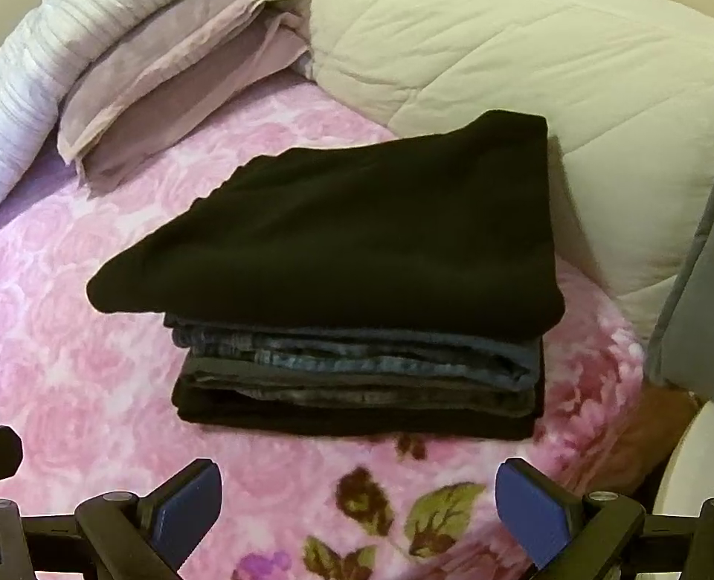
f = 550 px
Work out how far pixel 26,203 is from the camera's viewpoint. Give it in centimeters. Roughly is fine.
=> Its depth is about 84 centimeters.
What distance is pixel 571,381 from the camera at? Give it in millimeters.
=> I'd say 472 millimeters.
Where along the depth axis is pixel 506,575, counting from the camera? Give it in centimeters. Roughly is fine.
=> About 52 centimeters.
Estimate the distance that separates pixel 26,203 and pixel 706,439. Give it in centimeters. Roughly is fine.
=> My estimate is 103 centimeters.
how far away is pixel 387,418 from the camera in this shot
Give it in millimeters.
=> 461 millimeters from the camera.
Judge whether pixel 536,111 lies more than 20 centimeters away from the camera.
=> yes
